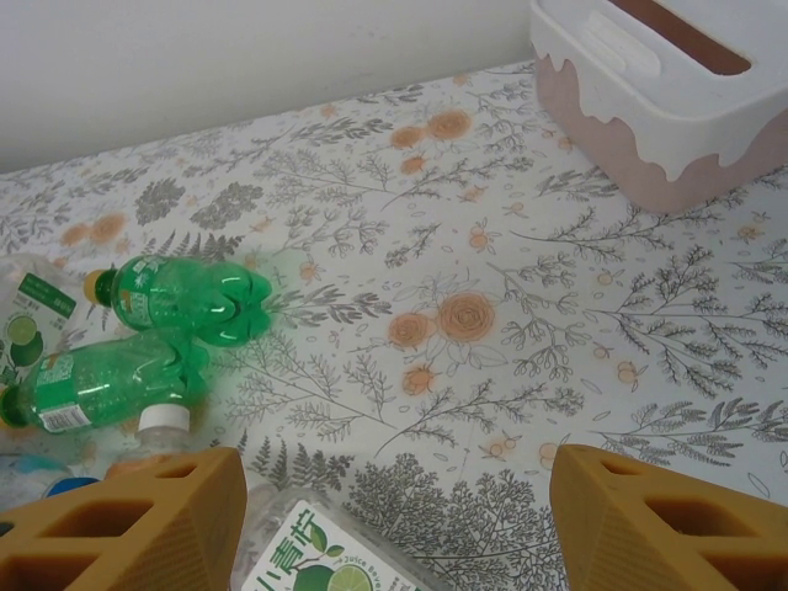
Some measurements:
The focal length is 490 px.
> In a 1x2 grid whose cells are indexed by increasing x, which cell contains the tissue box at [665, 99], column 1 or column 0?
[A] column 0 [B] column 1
[B] column 1
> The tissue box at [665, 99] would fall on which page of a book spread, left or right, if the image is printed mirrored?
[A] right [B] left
[B] left
